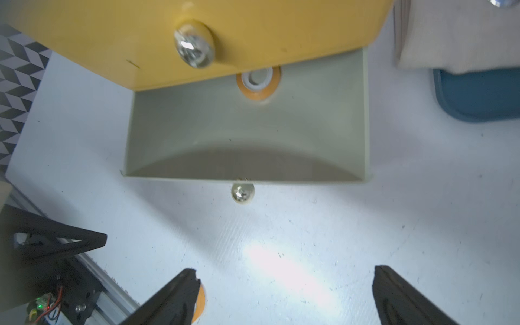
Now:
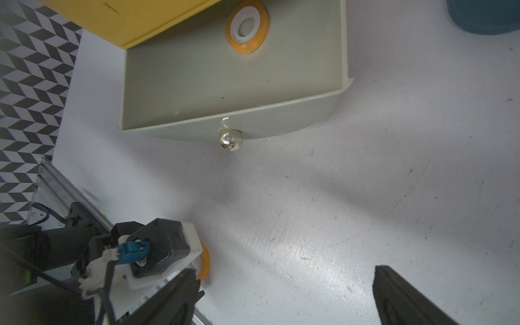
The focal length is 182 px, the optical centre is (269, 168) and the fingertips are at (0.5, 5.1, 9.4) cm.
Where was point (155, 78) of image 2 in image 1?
[163, 119]
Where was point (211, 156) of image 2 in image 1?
[211, 191]
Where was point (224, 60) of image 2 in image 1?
[232, 103]
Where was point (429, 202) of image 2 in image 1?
[418, 256]
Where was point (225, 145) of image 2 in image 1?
[237, 196]
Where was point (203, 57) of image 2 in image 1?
[211, 96]
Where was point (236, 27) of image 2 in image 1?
[247, 74]
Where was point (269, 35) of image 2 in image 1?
[280, 87]
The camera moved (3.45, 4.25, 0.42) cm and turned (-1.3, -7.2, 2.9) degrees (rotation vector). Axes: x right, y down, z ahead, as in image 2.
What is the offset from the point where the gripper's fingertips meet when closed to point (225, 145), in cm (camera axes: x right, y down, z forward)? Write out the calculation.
Same point in image 1: (237, 196)
Lens distortion: small
With the camera's turn undone = (237, 196) rotated by (1.3, 7.2, -2.9) degrees = (262, 192)
Parallax in y = 192 - 145 = 47 px
Pixels from centre = 192 - 168 = 24 px
Depth = (focal length * move down - pixels from centre * move ahead) / parallax = (182 * 4.25 - 24 * 0.42) / 47 = (773.5 - 10.08) / 47 = 763.42 / 47 = 16.2 cm
Right of the camera ≈ -4.0 cm
Down from the camera ≈ -1.9 cm
Offset = (right, down, depth) - fingertips = (-4.0, -1.9, 16.2) - (0.5, 5.1, 9.4) = (-4.5, -7.0, 6.8) cm
Between the fingers? no
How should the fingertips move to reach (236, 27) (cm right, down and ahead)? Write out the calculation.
Same point in image 1: (247, 74)
Lens distortion: small
With the camera's turn undone = (247, 74) rotated by (1.3, 7.2, -2.9) degrees = (265, 70)
Parallax in y = 70 - 27 = 43 px
Pixels from centre = 70 - 168 = -98 px
Depth = (focal length * move down - pixels from centre * move ahead) / parallax = (182 * 4.25 - (-98) * 0.42) / 43 = (773.5 - (-41.16)) / 43 = 814.66 / 43 = 18.9 cm
Right of the camera ≈ -3.5 cm
Down from the camera ≈ -13.7 cm
Offset = (right, down, depth) - fingertips = (-3.5, -13.7, 18.9) - (0.5, 5.1, 9.4) = (-4.0, -18.8, 9.5) cm
Between the fingers? no
